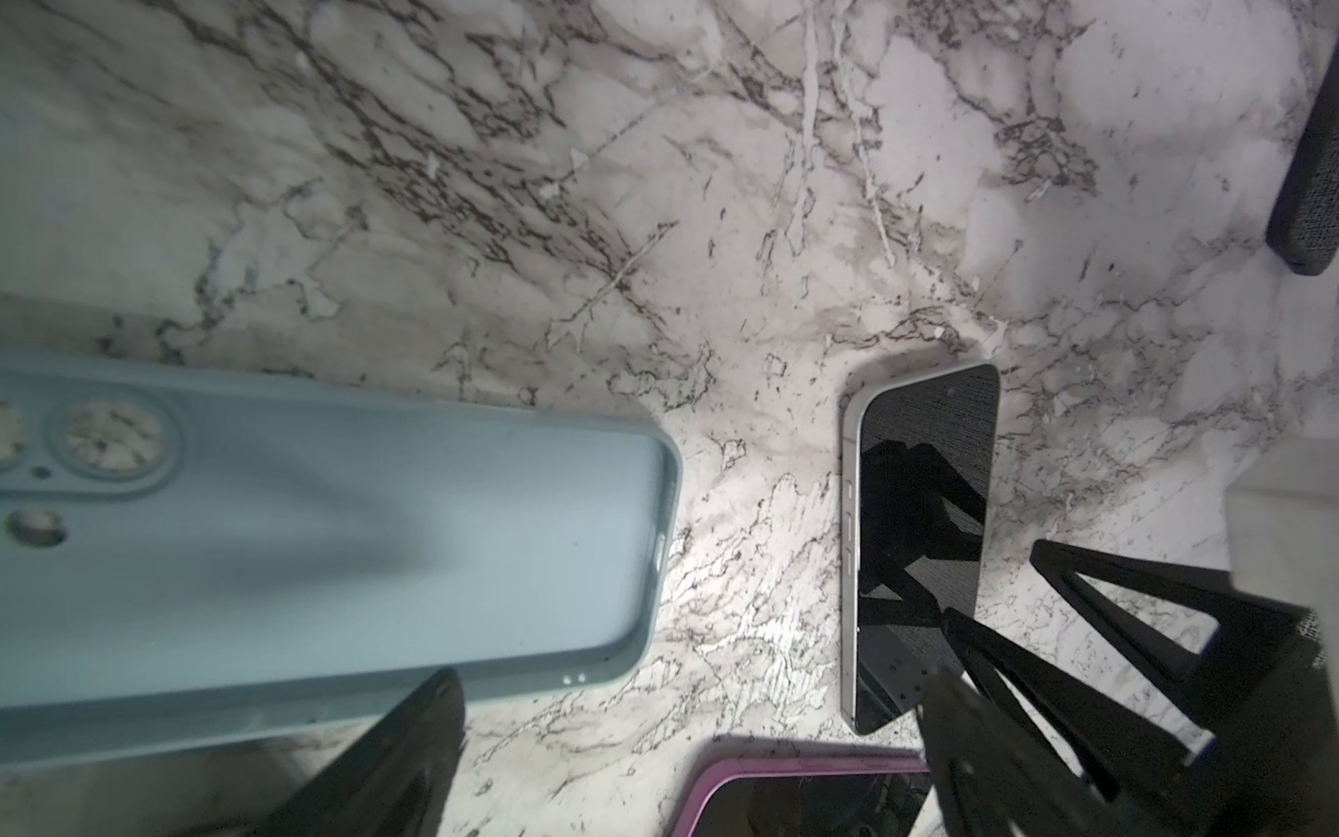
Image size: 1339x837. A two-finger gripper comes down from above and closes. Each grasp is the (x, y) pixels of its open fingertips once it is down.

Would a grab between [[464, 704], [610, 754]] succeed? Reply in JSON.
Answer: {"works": false, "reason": "slips"}

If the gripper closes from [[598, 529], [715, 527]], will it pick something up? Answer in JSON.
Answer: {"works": true}

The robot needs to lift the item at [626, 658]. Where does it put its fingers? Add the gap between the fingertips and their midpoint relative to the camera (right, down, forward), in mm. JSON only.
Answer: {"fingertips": [[606, 582], [681, 620]], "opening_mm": 31, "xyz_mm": [-13, 50, 146]}

